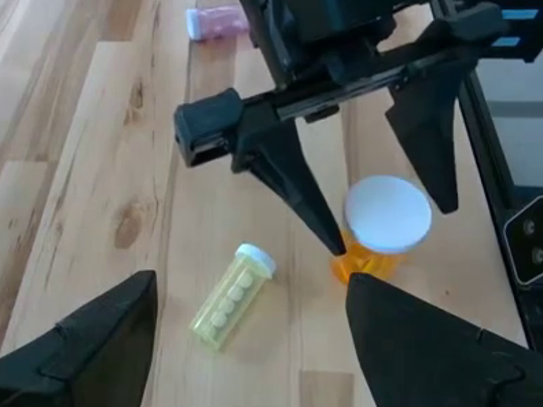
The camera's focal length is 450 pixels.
If a laser dot intended for the white cap at (x=386, y=220) fell on the pink bottle at (x=217, y=21), would the dot be off to the left or right of where it should be?
left

As a shutter curtain closes across the frame starting from the left, which is hidden last, the white cap at (x=386, y=220) or the pink bottle at (x=217, y=21)?
the white cap

